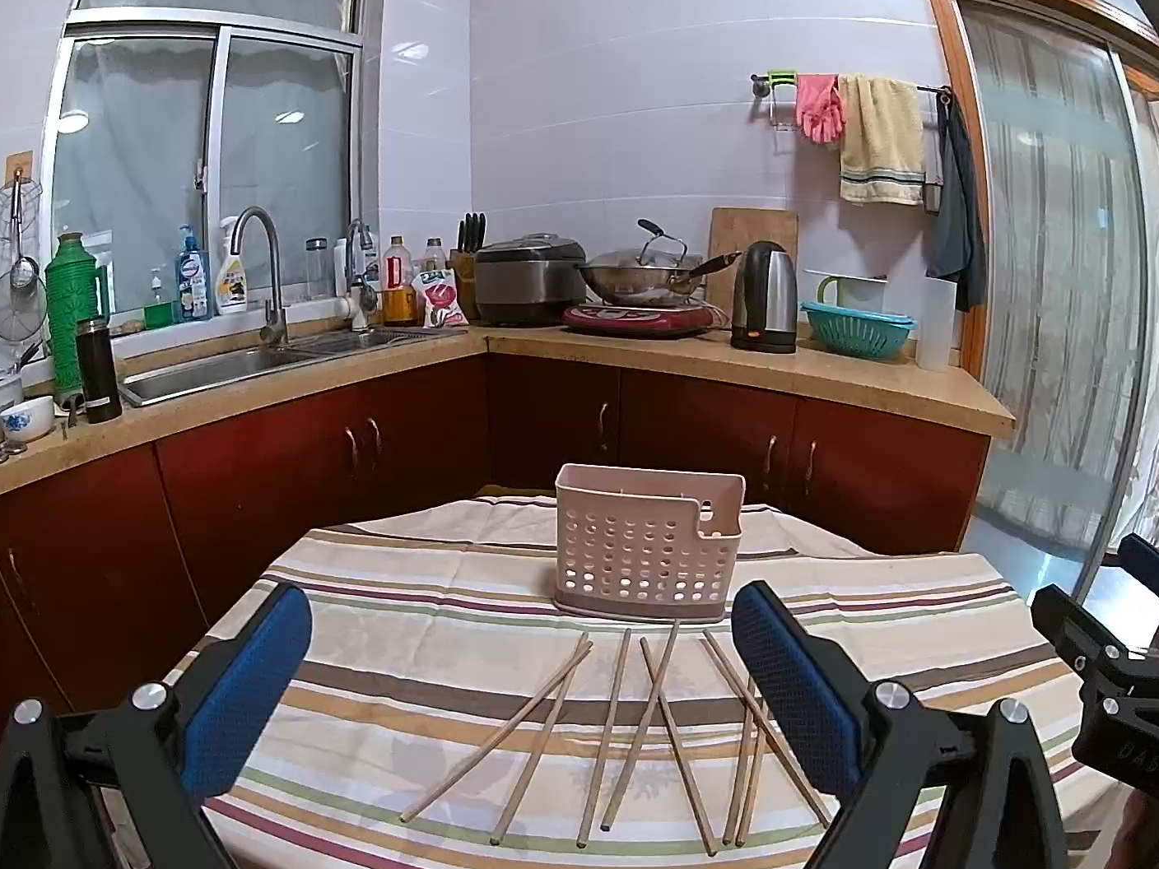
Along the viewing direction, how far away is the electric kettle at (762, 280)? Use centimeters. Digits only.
90.1
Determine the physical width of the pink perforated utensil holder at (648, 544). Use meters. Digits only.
0.178
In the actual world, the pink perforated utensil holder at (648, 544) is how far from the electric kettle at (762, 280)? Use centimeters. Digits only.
71.0
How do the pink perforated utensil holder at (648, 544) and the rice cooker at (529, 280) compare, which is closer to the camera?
pink perforated utensil holder
